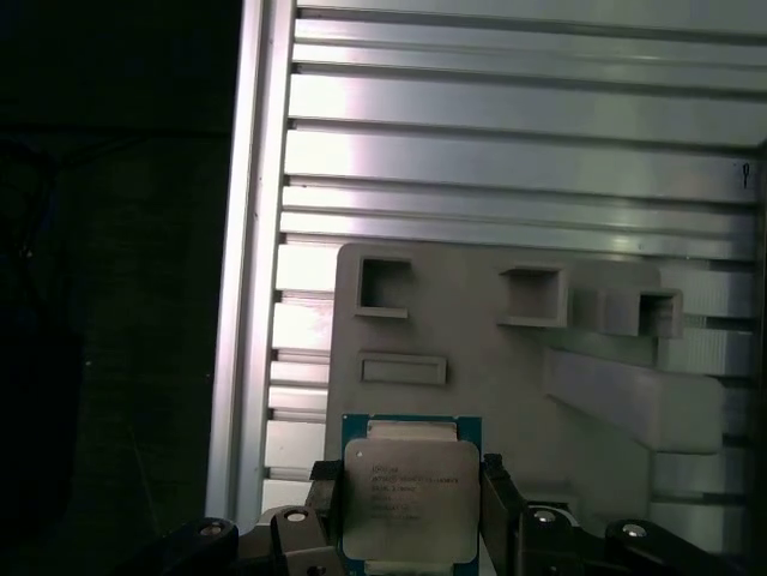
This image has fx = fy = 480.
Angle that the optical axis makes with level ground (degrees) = 86
